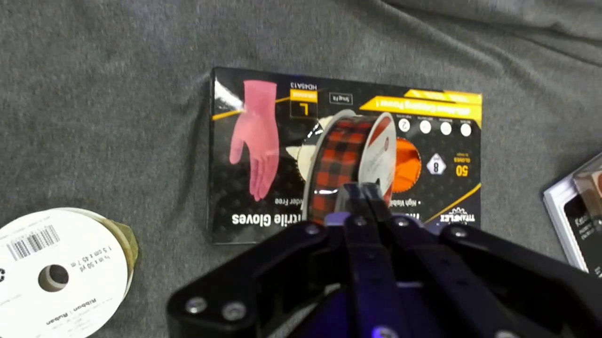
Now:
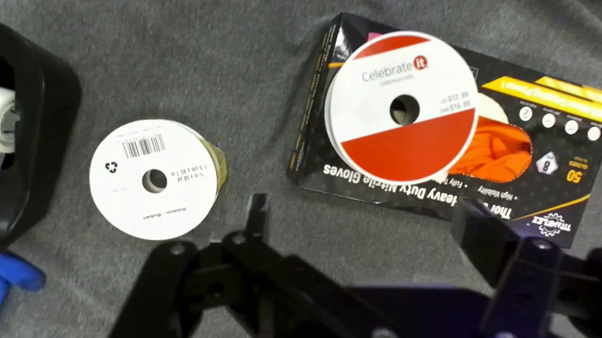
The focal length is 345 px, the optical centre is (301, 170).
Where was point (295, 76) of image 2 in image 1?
[189, 135]
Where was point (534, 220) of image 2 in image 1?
[442, 219]
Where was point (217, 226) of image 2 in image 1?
[140, 309]
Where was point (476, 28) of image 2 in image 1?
[348, 59]
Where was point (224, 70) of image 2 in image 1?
[113, 143]
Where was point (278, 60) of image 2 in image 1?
[168, 122]
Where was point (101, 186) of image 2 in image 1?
out of view
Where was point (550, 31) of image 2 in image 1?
[410, 50]
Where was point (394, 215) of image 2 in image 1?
hidden
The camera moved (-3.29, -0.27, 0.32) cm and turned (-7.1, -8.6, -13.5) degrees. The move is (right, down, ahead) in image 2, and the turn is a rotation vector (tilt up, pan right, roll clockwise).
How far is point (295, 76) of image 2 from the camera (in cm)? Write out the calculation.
In image 1: (189, 135)
Lens distortion: small
Without the rotation = (189, 135) rotated by (7.1, 8.6, 13.5) degrees = (258, 74)
Disparity in x = 258 - 295 = -37 px
Pixels from centre = 258 - 301 = -43 px
Depth = (focal length * move right - pixels from centre * move ahead) / disparity = (345 * (-3.29) - (-43) * 0.32) / (-37) = (-1135.05 - (-13.76)) / (-37) = -1121.29 / (-37) = 30.3 cm
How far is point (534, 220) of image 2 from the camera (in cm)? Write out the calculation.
In image 1: (442, 219)
Lens distortion: small
Without the rotation = (442, 219) rotated by (7.1, 8.6, 13.5) degrees = (492, 218)
Disparity in x = 492 - 534 = -42 px
Pixels from centre = 492 - 301 = 191 px
Depth = (focal length * move right - pixels from centre * move ahead) / disparity = (345 * (-3.29) - 191 * 0.32) / (-42) = (-1135.05 - 61.12) / (-42) = -1196.17 / (-42) = 28.5 cm
